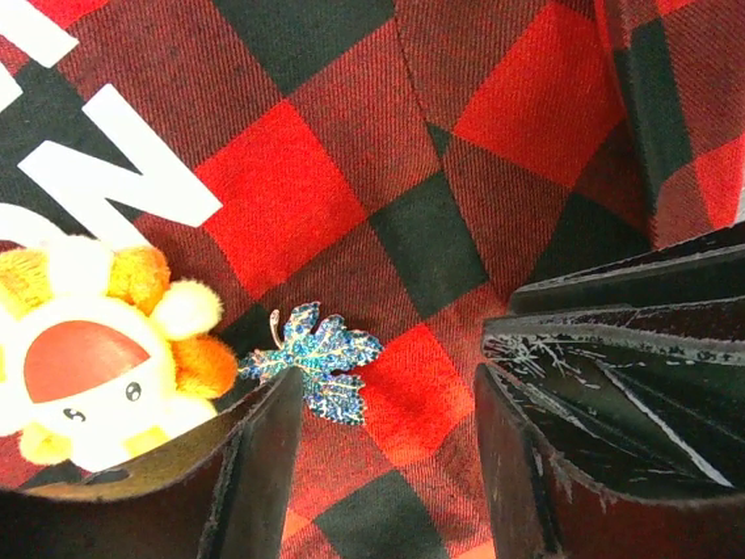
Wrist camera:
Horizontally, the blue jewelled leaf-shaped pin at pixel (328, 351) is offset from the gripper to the left.
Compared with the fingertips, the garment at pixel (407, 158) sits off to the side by 0.5 cm right.
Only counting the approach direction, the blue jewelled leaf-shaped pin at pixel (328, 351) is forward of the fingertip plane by 0.6 cm.
